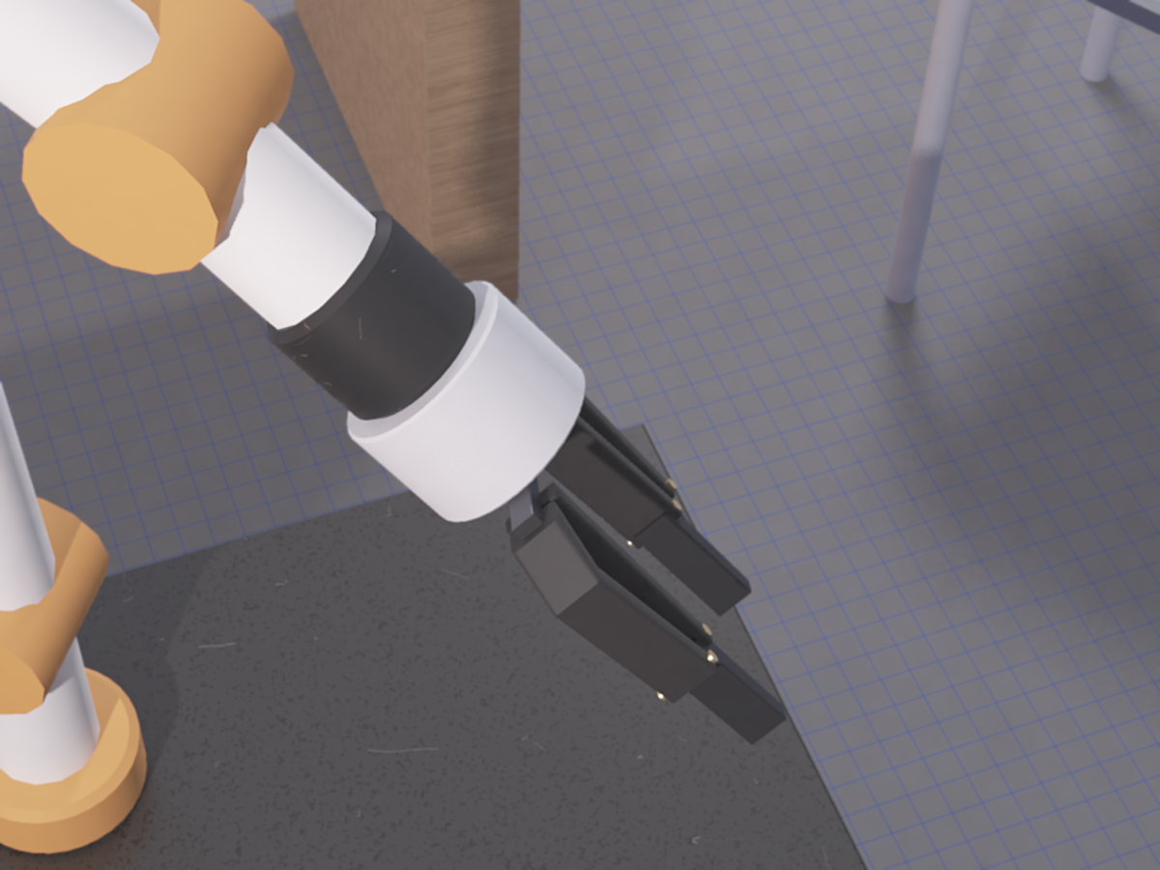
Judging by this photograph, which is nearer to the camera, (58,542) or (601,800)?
(58,542)

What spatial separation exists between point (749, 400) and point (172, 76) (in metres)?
1.471

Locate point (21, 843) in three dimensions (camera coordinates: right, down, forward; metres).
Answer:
(-0.247, 0.180, 1.044)

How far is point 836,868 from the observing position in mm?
1059

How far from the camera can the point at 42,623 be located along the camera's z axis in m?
0.941

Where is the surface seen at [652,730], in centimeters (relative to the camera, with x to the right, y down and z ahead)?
(3.4, 13.7, 110.1)

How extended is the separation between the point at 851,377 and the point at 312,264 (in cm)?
146.9

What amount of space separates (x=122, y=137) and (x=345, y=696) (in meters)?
0.471

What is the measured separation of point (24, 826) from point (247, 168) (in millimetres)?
425

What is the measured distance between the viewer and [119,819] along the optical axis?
1.057 m

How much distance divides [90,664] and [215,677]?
0.195ft

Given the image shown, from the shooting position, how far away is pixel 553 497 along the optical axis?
764 millimetres

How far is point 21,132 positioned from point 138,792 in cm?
139.2

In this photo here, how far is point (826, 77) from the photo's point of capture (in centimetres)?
240.9

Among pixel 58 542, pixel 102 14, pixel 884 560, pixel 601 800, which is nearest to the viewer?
pixel 102 14

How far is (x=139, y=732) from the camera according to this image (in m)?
1.061

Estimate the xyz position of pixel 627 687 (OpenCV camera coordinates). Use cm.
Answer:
(2.3, 11.9, 111.5)

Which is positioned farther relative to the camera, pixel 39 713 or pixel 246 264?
pixel 39 713

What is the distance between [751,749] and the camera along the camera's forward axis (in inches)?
43.13

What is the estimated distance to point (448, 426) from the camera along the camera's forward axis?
75.3cm

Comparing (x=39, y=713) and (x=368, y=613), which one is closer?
(x=39, y=713)

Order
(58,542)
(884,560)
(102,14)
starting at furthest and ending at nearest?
1. (884,560)
2. (58,542)
3. (102,14)

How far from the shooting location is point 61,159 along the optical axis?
0.701 metres
